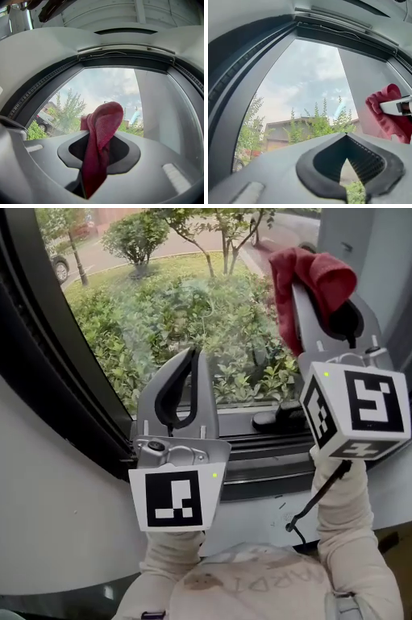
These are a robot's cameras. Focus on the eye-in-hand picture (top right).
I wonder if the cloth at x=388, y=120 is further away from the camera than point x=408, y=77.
no
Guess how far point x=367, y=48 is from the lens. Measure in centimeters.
39.3
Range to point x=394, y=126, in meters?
0.134
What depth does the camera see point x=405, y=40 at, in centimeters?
27.6
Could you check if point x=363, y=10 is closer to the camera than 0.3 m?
no
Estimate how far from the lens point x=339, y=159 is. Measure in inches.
3.7
